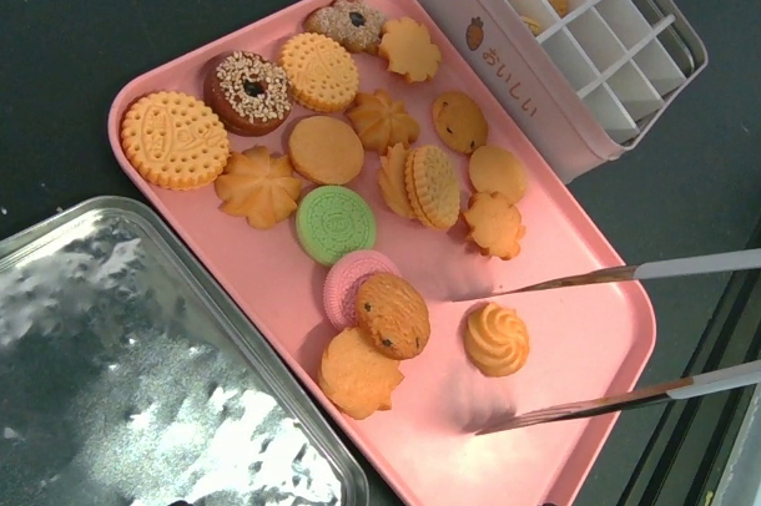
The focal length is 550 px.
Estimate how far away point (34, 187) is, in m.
0.229
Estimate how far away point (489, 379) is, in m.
0.300
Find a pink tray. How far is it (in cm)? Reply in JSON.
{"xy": [473, 481], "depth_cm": 27.7}
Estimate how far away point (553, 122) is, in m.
0.343
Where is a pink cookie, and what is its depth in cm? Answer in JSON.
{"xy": [359, 263], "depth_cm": 27.0}
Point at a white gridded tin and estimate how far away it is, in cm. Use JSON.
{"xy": [588, 79], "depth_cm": 35.4}
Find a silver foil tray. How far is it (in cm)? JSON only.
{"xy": [65, 390], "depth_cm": 20.9}
